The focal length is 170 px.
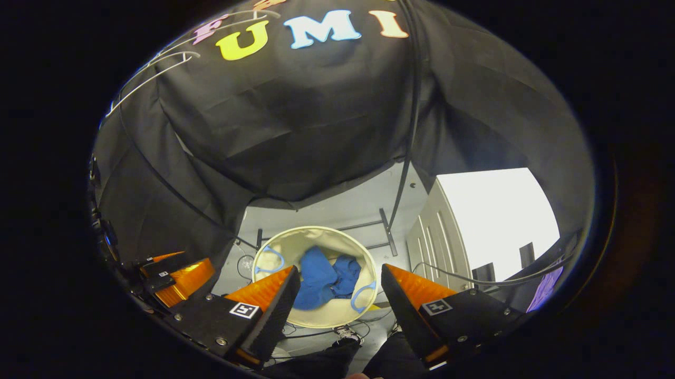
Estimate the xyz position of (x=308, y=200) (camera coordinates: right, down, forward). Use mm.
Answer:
(-203, 56, 1125)

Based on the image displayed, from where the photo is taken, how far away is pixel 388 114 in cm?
89.7

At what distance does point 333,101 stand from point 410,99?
0.494 metres

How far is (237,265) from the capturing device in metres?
0.797

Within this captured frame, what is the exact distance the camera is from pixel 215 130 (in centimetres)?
72.8

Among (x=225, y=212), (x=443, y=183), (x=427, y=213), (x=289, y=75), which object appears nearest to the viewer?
(x=443, y=183)

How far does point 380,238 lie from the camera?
2.820 ft

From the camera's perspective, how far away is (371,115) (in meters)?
0.877

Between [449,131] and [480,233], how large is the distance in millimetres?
881

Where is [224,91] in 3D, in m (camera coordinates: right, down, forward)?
(-0.620, -0.636, 0.592)

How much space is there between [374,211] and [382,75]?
0.918m

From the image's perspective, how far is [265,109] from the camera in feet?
2.398

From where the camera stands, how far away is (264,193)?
111.4cm

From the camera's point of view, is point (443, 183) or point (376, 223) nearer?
point (443, 183)

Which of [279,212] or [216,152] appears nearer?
[216,152]

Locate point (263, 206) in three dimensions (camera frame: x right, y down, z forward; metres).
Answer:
(-0.538, 0.108, 1.132)

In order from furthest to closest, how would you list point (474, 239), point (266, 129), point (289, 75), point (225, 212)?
point (225, 212) > point (266, 129) > point (289, 75) > point (474, 239)

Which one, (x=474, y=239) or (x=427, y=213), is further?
(x=427, y=213)

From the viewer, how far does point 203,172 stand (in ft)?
2.830

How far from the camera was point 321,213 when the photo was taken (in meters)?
1.038

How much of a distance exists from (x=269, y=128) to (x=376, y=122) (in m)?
0.627

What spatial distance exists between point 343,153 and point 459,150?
76.2 centimetres

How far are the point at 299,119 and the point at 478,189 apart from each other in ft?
2.883
